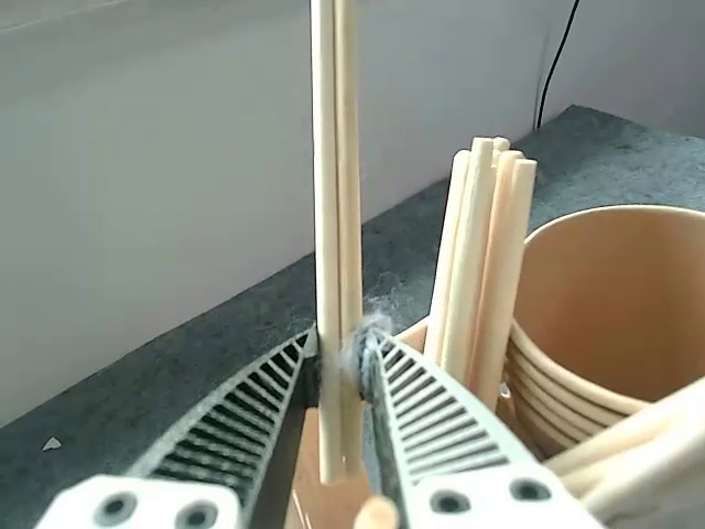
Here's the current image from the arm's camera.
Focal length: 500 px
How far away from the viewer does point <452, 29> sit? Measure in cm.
~45.5 cm
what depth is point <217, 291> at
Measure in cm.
~42.8 cm
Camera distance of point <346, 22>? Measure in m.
~0.133 m
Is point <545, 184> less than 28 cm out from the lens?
no
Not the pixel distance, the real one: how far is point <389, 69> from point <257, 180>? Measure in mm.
~151 mm
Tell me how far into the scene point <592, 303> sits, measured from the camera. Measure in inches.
~6.9 in
